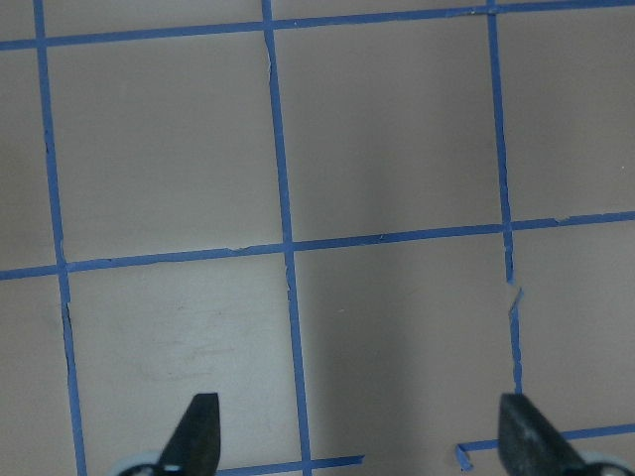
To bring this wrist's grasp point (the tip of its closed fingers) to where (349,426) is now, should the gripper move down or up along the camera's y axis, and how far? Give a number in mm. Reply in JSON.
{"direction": "down", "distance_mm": 148}

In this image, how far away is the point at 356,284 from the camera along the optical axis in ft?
1.646

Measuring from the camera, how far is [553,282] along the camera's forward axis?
0.511m

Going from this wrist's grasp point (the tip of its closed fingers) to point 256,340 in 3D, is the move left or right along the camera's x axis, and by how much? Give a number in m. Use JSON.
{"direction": "left", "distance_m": 0.081}

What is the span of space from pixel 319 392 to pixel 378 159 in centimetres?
26.2

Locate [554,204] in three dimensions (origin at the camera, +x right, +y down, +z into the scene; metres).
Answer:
(0.259, -0.039, 0.510)

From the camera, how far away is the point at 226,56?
491 millimetres

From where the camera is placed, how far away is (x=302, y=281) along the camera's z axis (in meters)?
0.499

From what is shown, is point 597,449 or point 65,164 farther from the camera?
point 597,449

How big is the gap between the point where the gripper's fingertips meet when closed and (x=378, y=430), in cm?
38.1

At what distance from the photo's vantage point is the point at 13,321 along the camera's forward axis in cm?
48.6

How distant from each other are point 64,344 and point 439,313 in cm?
40.4

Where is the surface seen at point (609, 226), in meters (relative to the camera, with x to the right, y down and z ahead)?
(0.324, -0.015, 0.513)

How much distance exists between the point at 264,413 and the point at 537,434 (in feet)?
1.381

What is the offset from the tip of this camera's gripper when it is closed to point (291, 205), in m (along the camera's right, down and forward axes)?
(-0.044, -0.094, 0.337)

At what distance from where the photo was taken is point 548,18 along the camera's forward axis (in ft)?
1.655

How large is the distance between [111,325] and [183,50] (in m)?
0.304

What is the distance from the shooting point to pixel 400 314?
504 mm

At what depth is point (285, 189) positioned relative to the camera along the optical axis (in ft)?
1.631

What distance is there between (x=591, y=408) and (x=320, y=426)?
0.306 meters

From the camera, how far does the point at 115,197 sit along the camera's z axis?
489 mm

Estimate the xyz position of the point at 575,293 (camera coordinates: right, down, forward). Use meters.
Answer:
(0.285, 0.059, 0.513)

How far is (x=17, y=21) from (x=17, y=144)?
129 millimetres
